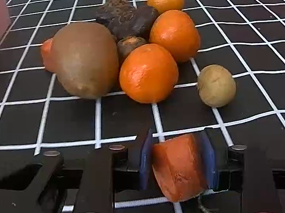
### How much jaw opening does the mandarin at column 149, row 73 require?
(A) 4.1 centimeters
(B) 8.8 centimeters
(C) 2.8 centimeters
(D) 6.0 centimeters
(A)

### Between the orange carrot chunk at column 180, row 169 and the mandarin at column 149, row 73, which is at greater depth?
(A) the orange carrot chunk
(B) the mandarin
(B)

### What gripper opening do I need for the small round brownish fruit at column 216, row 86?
2.6 centimeters

